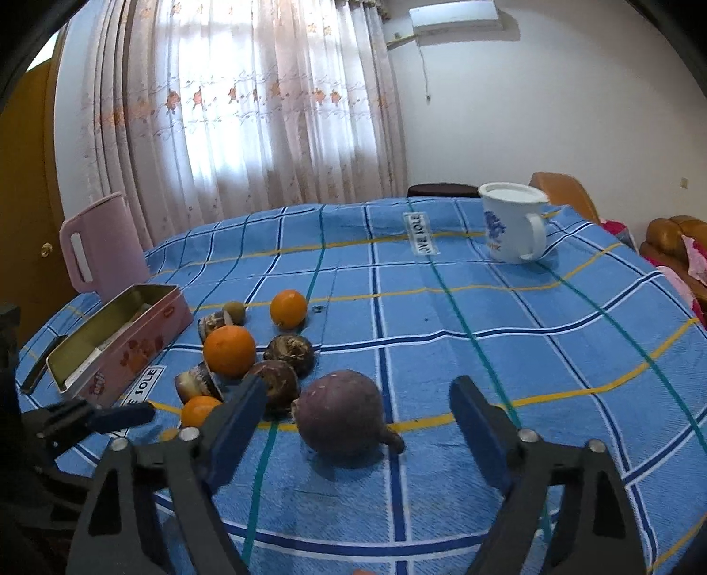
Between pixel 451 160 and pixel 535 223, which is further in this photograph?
pixel 451 160

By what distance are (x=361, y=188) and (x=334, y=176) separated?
1.154 ft

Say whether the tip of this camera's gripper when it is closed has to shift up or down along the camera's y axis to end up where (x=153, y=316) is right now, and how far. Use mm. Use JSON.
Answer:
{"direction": "up", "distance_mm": 24}

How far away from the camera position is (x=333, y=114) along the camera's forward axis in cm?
153.0

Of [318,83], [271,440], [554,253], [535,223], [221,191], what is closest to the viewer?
[271,440]

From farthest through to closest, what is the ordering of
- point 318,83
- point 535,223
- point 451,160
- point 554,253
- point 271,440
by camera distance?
point 451,160
point 318,83
point 554,253
point 535,223
point 271,440

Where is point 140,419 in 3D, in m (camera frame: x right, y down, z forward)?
(-0.159, 0.085, 0.139)

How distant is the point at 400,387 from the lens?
0.177 meters

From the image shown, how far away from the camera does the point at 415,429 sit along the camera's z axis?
14.6cm

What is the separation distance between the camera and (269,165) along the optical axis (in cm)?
131.0

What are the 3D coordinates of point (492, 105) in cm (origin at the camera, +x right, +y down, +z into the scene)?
(114.7, -168.6, 161.6)

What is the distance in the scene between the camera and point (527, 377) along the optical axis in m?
0.160

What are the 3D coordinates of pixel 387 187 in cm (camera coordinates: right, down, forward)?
(26.8, -99.9, 216.5)

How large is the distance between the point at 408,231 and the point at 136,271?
0.551 metres

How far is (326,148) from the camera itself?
1.561 metres

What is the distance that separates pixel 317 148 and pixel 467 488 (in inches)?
70.09

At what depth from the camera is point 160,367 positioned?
8.55 inches

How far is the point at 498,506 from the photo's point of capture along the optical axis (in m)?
0.094

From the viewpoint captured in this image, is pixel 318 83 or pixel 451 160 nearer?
pixel 318 83

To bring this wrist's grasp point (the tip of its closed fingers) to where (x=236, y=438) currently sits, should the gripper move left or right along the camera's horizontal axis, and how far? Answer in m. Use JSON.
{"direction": "left", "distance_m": 0.044}

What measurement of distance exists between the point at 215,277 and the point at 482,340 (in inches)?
15.35

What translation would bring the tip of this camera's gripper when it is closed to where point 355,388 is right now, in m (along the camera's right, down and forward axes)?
(-0.001, 0.005, 0.000)

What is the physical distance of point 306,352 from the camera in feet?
0.665

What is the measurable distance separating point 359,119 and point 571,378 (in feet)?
7.195

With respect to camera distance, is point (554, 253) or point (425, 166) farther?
point (425, 166)

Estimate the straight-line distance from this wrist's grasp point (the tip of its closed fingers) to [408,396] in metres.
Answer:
0.057

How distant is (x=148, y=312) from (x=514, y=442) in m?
0.318
